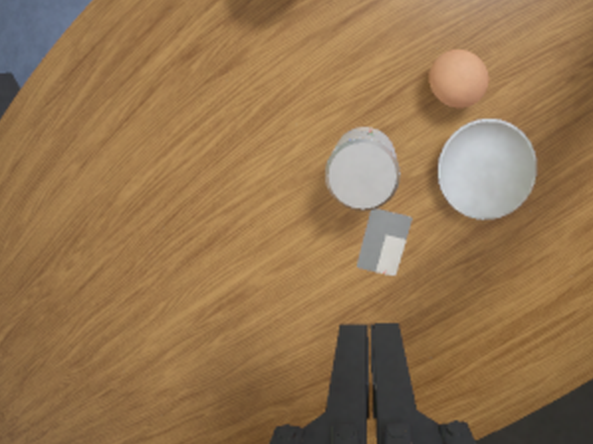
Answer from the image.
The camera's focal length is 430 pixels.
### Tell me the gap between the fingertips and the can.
Around 0.275 m to the can.

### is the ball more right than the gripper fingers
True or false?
True

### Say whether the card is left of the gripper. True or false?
False

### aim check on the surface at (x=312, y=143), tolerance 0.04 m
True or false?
False

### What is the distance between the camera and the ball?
I'd estimate 0.413 m.

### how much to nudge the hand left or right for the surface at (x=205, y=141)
Estimate: 0.204 m to the left.

